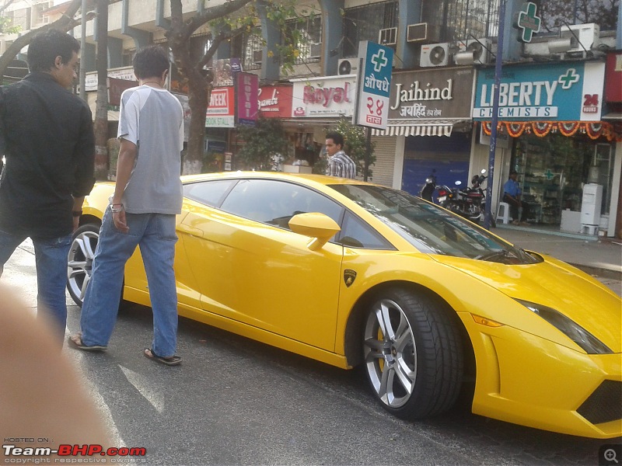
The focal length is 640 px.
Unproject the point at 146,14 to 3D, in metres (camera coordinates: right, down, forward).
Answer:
(-6.20, -8.26, 24.06)

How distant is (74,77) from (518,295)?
8.49 feet

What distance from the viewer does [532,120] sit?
1395 cm

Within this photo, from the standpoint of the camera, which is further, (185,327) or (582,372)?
(185,327)

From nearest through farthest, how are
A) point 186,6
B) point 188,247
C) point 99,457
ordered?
point 99,457
point 188,247
point 186,6

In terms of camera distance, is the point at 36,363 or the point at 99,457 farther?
the point at 36,363

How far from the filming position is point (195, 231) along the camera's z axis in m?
4.30

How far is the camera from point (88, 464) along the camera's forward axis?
8.48ft

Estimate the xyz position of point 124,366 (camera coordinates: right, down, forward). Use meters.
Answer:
(-1.08, 0.78, 3.71)

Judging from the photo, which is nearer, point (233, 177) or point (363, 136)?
point (233, 177)

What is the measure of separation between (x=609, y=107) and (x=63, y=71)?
1235 cm

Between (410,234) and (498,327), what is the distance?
2.95ft

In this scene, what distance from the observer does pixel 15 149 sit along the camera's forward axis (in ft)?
10.5

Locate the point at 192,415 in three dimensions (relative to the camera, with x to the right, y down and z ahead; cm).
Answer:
(-58, 89, 312)

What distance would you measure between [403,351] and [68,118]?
207 cm

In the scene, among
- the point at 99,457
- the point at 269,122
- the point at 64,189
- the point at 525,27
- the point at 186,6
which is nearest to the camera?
the point at 99,457

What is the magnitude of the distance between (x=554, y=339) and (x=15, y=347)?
2755 millimetres

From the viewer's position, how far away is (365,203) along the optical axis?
3.92 m

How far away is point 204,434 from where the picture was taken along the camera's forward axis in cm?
290

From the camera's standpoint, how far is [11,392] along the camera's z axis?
3096 mm

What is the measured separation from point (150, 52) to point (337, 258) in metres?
1.66

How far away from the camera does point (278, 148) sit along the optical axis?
18141 millimetres

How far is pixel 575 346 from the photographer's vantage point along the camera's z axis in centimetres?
275
